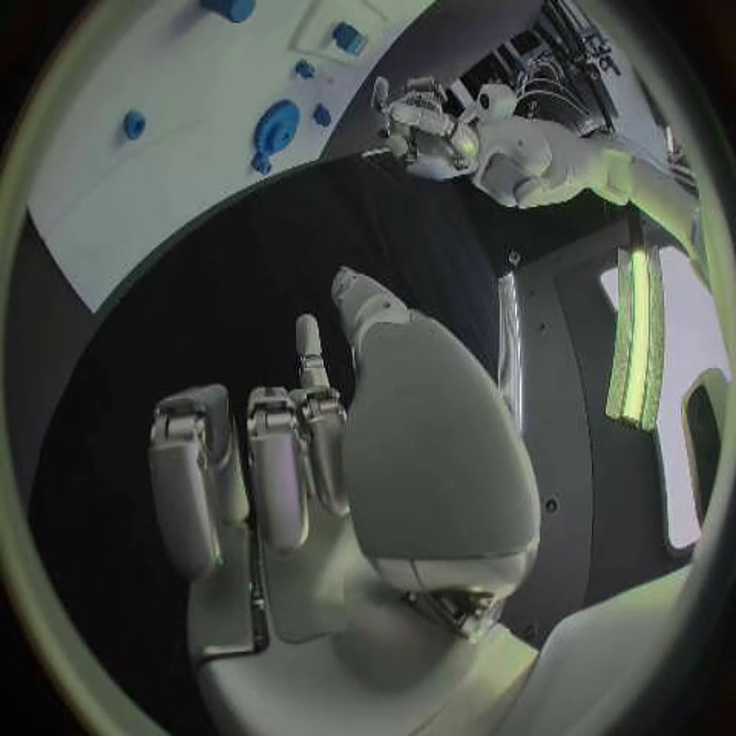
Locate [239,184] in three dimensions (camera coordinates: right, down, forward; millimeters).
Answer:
(-160, -192, 202)

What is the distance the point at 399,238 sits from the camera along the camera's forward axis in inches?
39.46

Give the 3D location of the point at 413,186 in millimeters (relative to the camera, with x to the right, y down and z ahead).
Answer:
(364, -1047, 1247)

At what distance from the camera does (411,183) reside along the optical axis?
4.061 ft

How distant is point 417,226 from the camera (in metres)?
1.17

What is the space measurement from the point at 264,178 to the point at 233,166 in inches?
3.13

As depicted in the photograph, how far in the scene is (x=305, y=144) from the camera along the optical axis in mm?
246

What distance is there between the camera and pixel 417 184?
4.273 ft

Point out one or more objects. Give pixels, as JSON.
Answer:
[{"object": "board", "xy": [152, 170]}]

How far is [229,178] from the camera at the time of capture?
6.95 inches

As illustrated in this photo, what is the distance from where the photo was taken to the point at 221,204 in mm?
201

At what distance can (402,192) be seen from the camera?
1.13 metres

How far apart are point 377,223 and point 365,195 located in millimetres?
131
